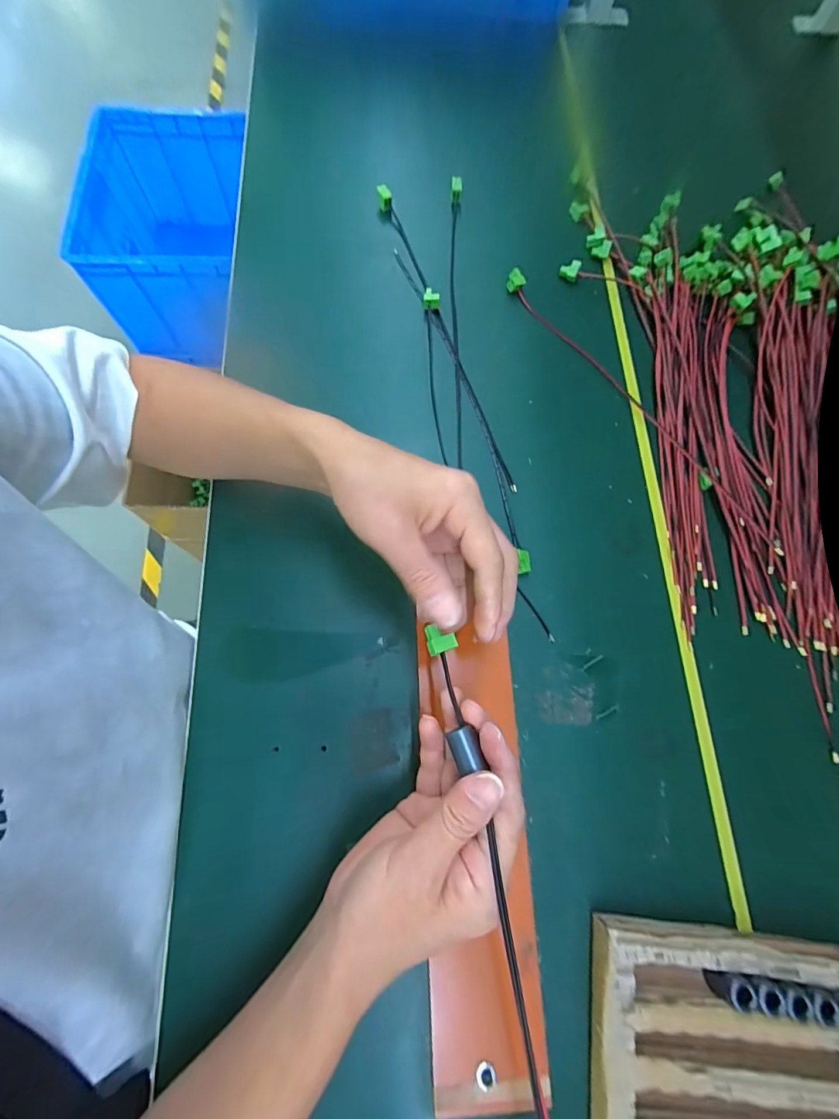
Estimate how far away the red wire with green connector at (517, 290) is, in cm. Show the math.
Edges: (509, 274), (768, 546)
Actual size: about 35.1 cm
Size in the image = sqrt((768 - 509)^2 + (546 - 274)^2) = 376 px
Focal length: about 450 px
Depth = focal length * actual size / size in the image = 450 * 35.1 / 376 = 42.0 cm
